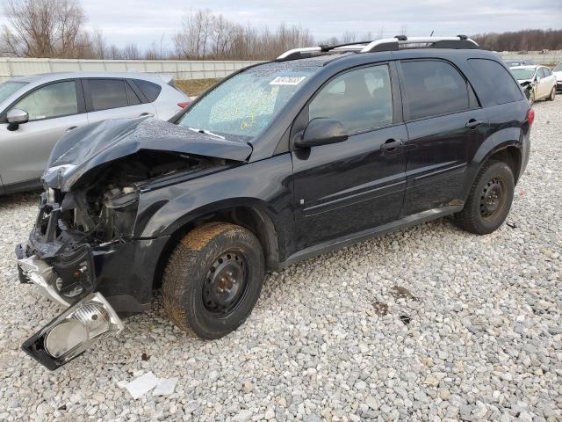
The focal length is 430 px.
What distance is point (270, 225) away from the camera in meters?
3.02

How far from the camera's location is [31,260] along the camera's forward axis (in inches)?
100

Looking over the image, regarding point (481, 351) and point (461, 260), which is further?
point (461, 260)

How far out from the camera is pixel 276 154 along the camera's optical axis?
2.95m

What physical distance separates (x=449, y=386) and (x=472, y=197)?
225cm

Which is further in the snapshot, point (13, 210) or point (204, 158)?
point (13, 210)

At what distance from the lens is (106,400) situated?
8.09 ft

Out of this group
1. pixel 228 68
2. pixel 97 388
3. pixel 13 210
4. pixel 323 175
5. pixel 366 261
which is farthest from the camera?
pixel 228 68

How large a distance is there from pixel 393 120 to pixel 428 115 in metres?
0.40

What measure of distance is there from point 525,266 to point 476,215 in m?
0.68

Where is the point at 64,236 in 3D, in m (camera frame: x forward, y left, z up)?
(2.66, 1.34, -0.16)

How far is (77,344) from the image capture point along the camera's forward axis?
2.48 metres

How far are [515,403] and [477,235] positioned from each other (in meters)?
2.38

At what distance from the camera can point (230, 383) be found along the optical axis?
8.48 feet

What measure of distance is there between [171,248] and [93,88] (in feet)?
13.9

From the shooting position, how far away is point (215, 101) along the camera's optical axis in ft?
12.5

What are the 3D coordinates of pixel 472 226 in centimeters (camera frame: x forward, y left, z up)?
(438, -195, -16)

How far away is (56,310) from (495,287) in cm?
351

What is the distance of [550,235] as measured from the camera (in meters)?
4.52

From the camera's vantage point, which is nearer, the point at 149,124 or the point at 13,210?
the point at 149,124

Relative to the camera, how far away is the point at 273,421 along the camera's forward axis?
2320 mm

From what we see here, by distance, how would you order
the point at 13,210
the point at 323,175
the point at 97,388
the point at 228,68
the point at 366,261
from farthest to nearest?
1. the point at 228,68
2. the point at 13,210
3. the point at 366,261
4. the point at 323,175
5. the point at 97,388

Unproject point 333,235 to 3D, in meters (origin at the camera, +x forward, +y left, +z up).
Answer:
(3.37, -0.41, -0.19)
